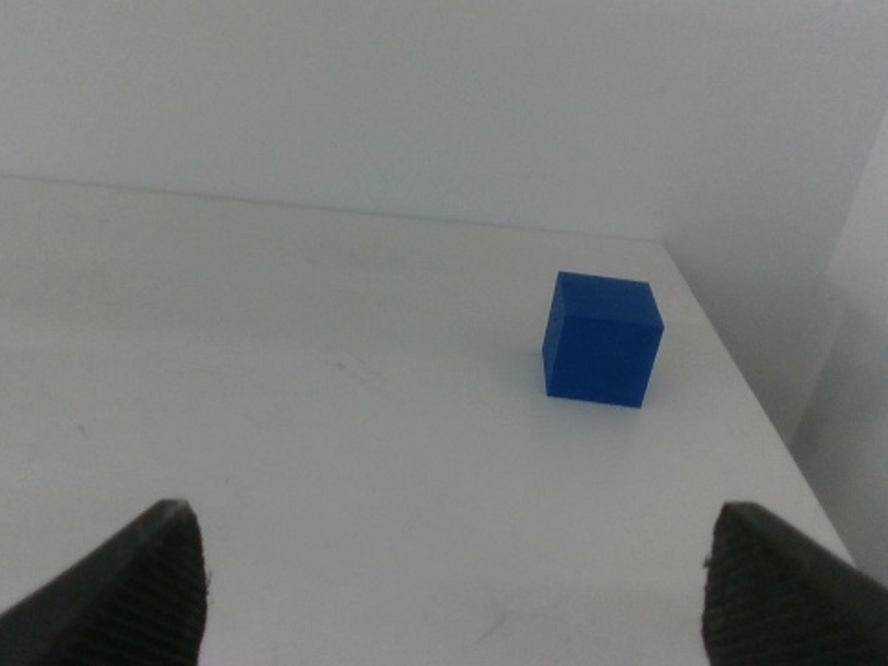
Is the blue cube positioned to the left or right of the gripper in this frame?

right

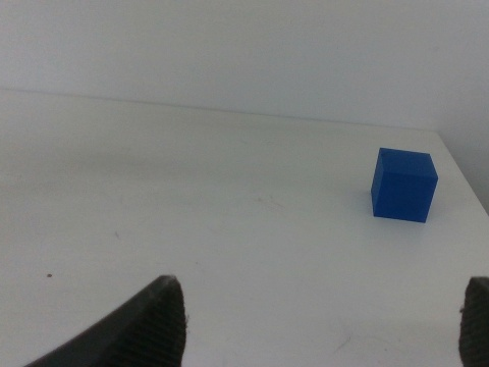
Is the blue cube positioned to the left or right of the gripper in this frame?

right

